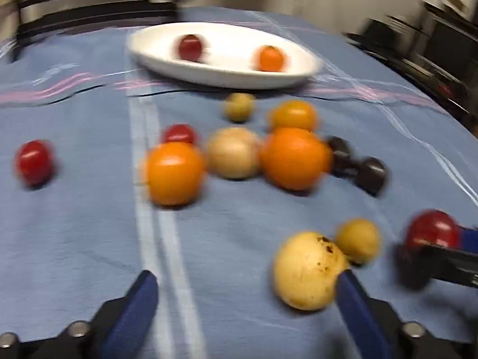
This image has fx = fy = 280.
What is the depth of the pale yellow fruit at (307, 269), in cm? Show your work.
Actual size ≈ 3.5 cm
Opposite edges: (291, 306), (323, 236)
Apparent size = √((323 - 291)² + (306 - 236)²) = 77 px
Depth = focal length · actual size / apparent size = 280 · 3.5 / 77 = 12.7 cm
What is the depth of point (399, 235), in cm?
17.9
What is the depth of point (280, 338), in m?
0.117
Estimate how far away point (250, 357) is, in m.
0.107
